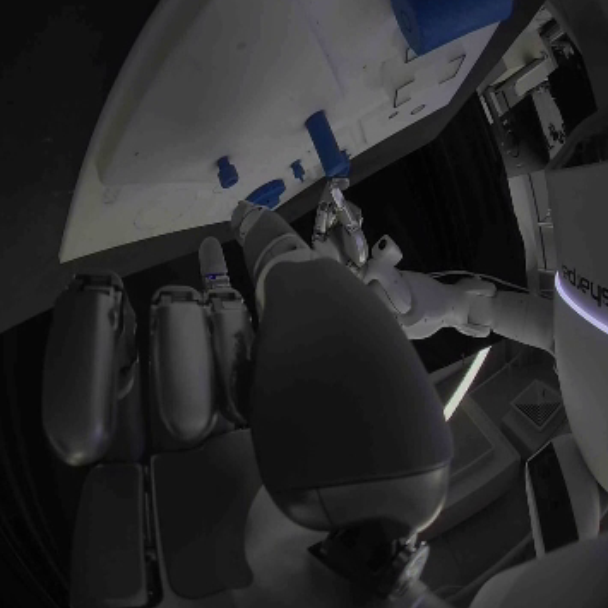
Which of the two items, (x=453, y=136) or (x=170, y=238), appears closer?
(x=170, y=238)

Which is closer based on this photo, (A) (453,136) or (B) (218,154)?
(B) (218,154)

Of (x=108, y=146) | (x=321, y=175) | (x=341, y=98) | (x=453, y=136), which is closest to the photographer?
(x=108, y=146)

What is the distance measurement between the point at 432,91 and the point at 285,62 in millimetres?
232

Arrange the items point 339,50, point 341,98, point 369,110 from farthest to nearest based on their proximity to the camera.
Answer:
1. point 369,110
2. point 341,98
3. point 339,50

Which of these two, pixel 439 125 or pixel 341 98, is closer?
pixel 341 98

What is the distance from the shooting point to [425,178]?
1.227 m

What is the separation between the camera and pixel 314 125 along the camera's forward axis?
0.473 feet

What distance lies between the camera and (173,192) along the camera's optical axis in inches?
6.39

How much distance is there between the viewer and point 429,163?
3.910 feet

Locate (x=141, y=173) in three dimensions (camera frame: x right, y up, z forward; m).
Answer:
(-0.083, 0.055, 0.092)

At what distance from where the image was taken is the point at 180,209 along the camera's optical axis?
201 mm

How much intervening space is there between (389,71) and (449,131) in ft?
4.604

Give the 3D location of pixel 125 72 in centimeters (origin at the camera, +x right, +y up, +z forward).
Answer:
(-6.6, 7.3, 5.3)

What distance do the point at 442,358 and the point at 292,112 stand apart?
1547mm

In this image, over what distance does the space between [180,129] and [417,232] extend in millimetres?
1380

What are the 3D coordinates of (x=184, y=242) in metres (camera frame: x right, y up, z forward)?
(-0.185, 0.077, 0.319)

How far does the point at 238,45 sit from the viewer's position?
61 mm

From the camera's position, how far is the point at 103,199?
0.346 ft

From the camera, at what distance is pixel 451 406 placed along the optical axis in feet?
5.050

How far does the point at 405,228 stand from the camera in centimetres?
120.5

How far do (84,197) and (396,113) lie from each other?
1.018 feet

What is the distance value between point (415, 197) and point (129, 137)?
145.3 centimetres
